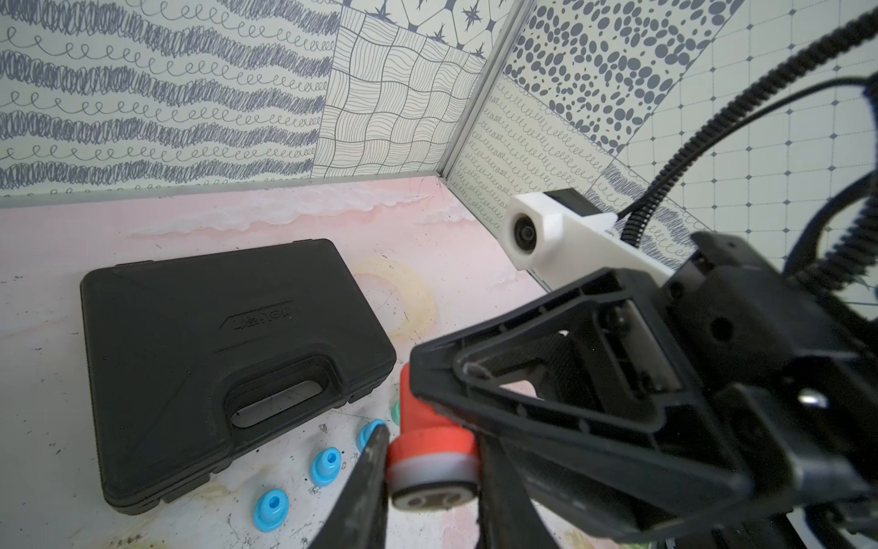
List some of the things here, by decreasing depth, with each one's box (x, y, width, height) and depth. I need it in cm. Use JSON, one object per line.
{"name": "blue plastic cap", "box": [311, 447, 31, 40], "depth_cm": 26.9}
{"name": "black plastic tool case", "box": [80, 240, 316, 274], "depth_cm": 25.3}
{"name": "blue plastic cap", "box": [254, 489, 35, 43], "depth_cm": 24.2}

